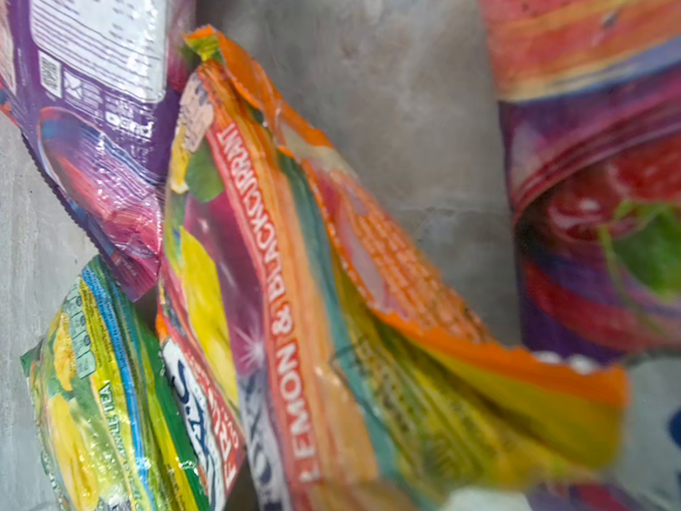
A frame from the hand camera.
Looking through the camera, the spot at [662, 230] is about 7.0 cm away.
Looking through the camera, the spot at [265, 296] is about 7.8 cm away.
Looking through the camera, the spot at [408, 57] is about 11.3 cm away.
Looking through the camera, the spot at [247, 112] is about 9.2 cm away.
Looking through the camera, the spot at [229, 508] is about 6.7 cm away.
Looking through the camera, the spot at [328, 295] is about 7.3 cm away.
